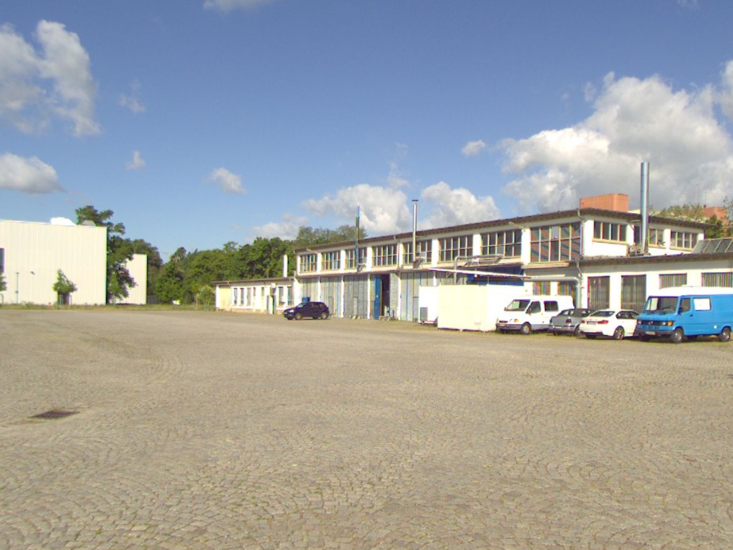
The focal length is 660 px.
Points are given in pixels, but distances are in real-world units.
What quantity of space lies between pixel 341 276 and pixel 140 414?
191ft

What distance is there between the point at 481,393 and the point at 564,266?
110ft

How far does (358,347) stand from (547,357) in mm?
5911

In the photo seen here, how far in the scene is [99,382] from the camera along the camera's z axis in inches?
495

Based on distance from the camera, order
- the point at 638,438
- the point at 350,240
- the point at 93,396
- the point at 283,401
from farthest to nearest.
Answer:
the point at 350,240
the point at 93,396
the point at 283,401
the point at 638,438

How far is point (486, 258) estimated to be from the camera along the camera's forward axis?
4900 centimetres

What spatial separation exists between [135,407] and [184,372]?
4.62 m

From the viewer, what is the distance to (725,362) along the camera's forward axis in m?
19.5

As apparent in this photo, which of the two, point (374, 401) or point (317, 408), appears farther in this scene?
point (374, 401)

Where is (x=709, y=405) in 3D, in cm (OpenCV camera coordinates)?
(594, 218, 1153)

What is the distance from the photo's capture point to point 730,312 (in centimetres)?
3119

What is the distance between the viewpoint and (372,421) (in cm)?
833

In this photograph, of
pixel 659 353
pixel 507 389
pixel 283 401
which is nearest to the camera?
pixel 283 401

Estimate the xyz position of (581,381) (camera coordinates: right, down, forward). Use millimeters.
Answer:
(4568, 2175, 14102)

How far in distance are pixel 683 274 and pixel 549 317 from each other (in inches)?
298

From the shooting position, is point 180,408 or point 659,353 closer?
point 180,408

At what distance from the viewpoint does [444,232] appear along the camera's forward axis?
53.2m

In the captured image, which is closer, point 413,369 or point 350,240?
point 413,369

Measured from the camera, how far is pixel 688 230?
47742 millimetres

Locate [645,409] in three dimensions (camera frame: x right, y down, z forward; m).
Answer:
(4.43, 2.07, 10.55)

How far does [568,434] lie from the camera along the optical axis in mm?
8177

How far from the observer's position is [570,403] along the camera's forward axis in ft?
35.6

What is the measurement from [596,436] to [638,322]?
79.1 feet
